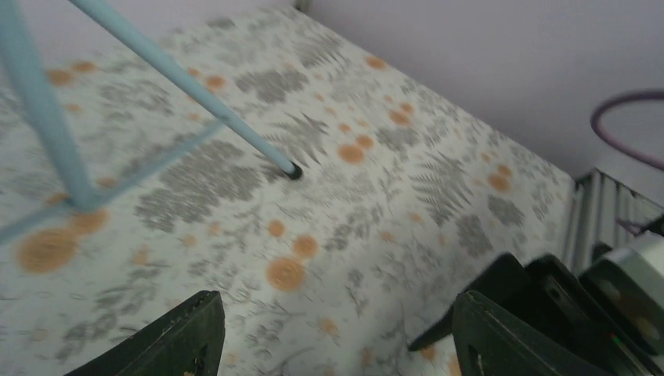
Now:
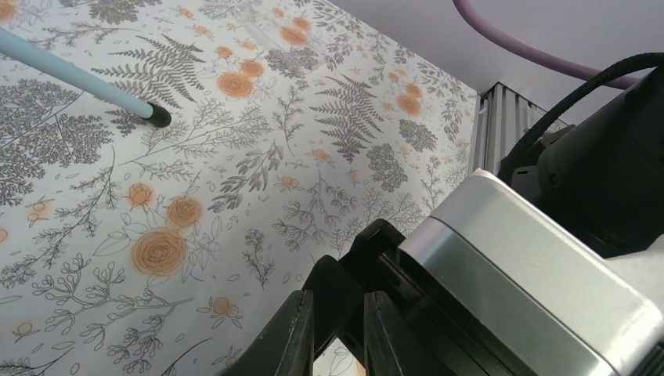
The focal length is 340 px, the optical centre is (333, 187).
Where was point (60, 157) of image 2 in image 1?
[229, 194]
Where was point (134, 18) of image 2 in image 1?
[283, 100]
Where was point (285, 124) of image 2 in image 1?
[387, 188]
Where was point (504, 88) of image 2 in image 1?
[602, 175]
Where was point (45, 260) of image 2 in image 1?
[214, 264]
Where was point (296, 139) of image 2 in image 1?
[395, 201]
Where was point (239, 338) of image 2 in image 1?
[336, 354]
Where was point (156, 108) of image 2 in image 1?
[295, 166]
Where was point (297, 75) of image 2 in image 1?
[399, 149]
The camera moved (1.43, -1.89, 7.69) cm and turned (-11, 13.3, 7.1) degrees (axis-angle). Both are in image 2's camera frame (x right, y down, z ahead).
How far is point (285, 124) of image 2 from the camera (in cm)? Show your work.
Same point in image 1: (387, 188)
Lens distortion: small
With the camera's turn undone = (387, 188) rotated by (11, -13.3, -7.1) degrees = (303, 120)
Disparity in x = 303 - 285 = 18 px
Pixels from centre = 303 - 333 = -30 px
Depth = (focal length * move right - pixels from centre * move ahead) / disparity = (340 * 1.43 - (-30) * 7.69) / 18 = (486.2 - (-230.7)) / 18 = 716.9 / 18 = 39.8 cm
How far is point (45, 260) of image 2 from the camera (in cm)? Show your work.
Same point in image 1: (214, 264)
Lens distortion: small
With the camera's turn undone = (214, 264) rotated by (11, -13.3, -7.1) degrees = (129, 222)
Disparity in x = 129 - 45 = 84 px
Pixels from centre = 129 - 333 = -204 px
Depth = (focal length * move right - pixels from centre * move ahead) / disparity = (340 * 1.43 - (-204) * 7.69) / 84 = (486.2 - (-1568.76)) / 84 = 2054.96 / 84 = 24.5 cm
